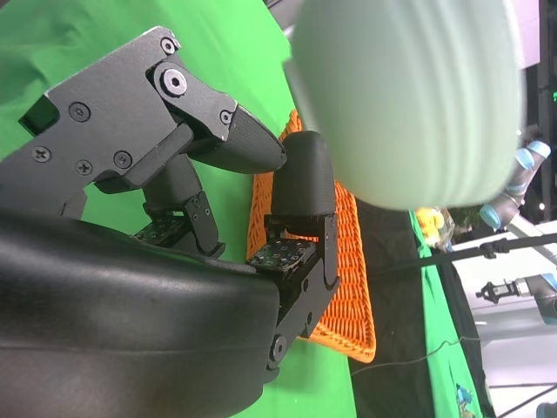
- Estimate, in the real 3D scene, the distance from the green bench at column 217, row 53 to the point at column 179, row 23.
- roughly 69mm
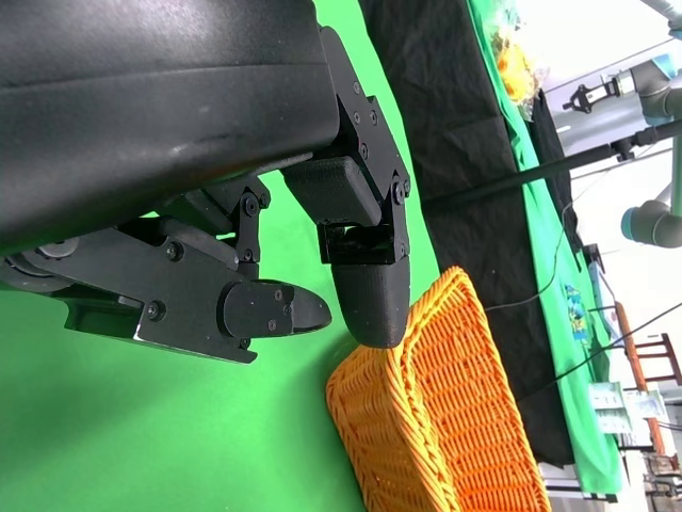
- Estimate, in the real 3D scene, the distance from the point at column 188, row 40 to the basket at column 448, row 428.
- roughly 419mm
